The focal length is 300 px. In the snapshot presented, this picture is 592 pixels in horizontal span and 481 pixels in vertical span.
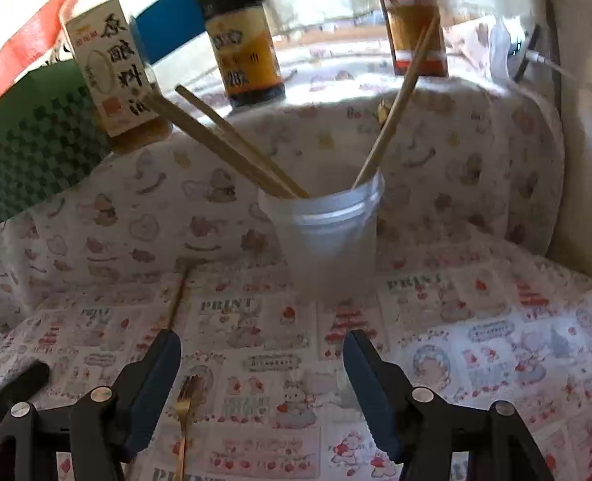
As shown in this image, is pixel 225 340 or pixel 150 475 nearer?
pixel 150 475

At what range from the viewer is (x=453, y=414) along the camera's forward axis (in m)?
0.068

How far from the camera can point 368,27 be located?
332 millimetres

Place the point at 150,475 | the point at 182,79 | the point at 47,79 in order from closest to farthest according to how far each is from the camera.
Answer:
the point at 150,475
the point at 47,79
the point at 182,79

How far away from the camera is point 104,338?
0.842 ft

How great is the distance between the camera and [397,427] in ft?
0.216

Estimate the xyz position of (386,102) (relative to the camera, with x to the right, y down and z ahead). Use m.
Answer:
(0.082, -0.122, 0.239)

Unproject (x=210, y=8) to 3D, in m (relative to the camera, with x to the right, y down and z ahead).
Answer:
(-0.071, -0.218, 0.211)

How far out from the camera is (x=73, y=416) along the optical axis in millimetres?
52

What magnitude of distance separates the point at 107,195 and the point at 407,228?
0.322 m

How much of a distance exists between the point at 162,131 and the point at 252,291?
0.183 meters

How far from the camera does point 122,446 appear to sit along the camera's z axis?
5.2cm

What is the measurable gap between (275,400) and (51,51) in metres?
0.479

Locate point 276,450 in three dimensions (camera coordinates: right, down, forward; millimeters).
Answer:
(-9, 130, 155)

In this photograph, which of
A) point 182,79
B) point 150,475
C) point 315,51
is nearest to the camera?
point 150,475

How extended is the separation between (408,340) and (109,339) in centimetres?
28.0

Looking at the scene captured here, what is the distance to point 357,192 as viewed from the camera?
0.630 ft

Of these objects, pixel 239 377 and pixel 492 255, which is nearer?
pixel 239 377

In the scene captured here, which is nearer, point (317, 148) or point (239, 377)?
point (239, 377)

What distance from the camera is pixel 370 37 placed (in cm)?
32.5

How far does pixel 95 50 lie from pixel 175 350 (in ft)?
0.907

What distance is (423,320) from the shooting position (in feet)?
0.717

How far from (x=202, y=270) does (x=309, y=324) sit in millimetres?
147
